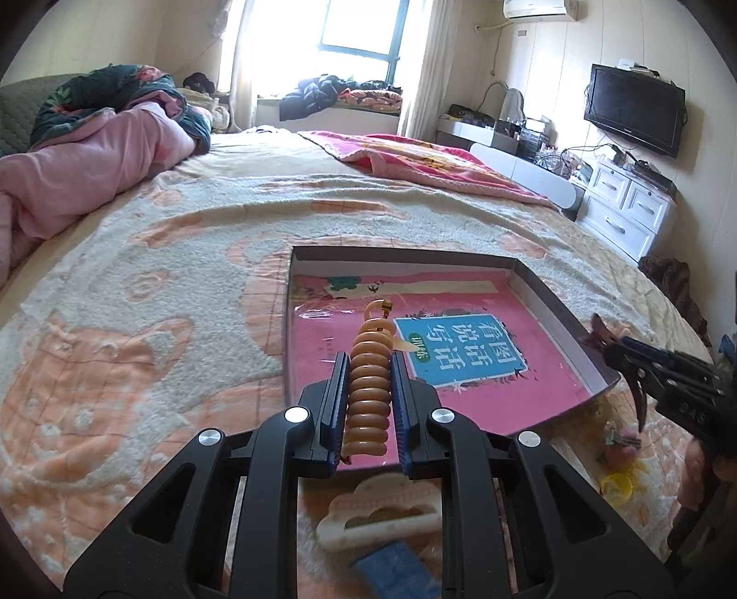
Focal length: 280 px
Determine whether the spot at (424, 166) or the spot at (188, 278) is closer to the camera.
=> The spot at (188, 278), by the look of it.
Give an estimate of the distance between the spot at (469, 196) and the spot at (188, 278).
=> It's about 0.710 metres.
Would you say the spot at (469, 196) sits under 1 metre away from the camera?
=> yes
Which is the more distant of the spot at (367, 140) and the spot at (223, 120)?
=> Farther: the spot at (223, 120)
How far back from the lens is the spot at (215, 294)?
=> 0.267 metres, roughly.
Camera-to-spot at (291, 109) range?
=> Around 2.136 metres.
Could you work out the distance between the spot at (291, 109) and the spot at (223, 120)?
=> About 0.739 metres, straight-line.
